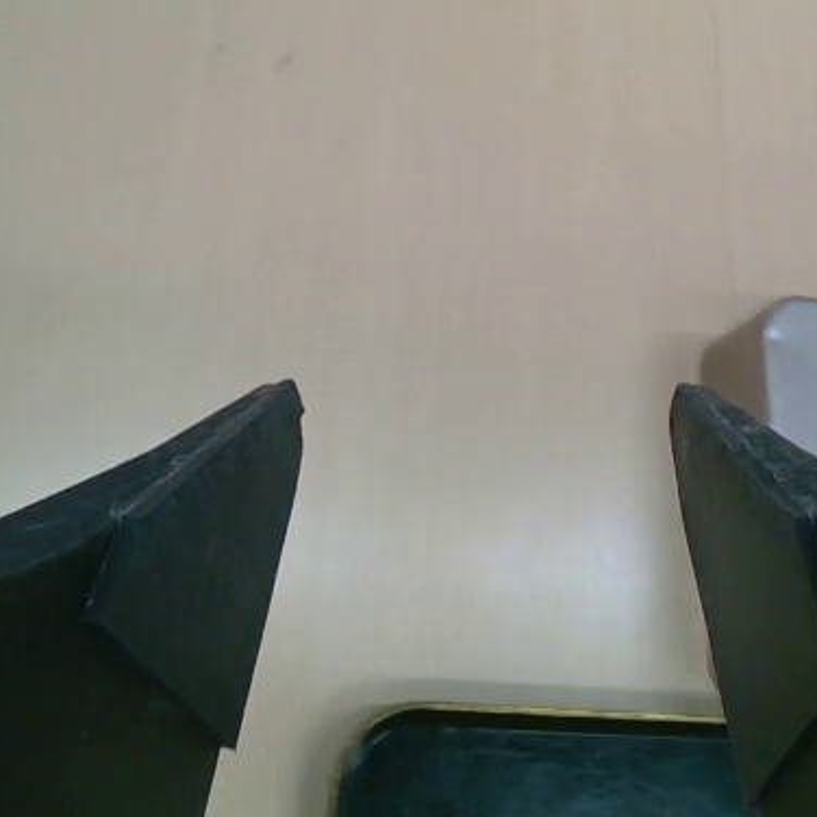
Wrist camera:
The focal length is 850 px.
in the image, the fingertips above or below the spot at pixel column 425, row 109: Below.
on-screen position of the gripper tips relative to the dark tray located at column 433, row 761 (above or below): Above.
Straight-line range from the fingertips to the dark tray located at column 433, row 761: 9.9 in.
